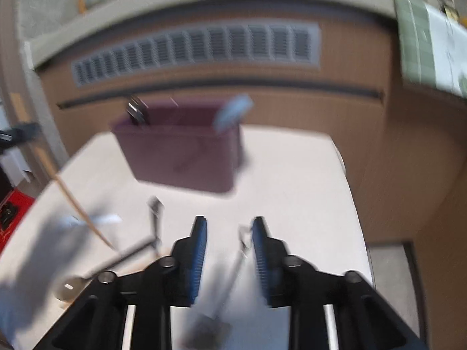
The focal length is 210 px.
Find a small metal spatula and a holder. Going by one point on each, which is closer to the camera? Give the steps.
Small metal spatula: pixel (206, 336), depth ~ 14.1 cm
Holder: pixel (182, 153), depth ~ 25.0 cm
Compare the depths: 14.1 < 25.0
Closer to the camera: small metal spatula
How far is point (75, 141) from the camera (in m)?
0.546
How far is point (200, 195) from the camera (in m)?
0.288
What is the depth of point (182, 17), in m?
0.298
